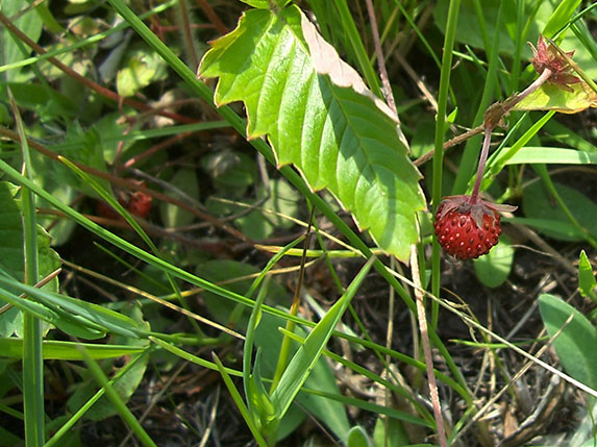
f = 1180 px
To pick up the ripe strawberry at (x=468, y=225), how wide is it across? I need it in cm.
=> Around 1 cm, I'd say.
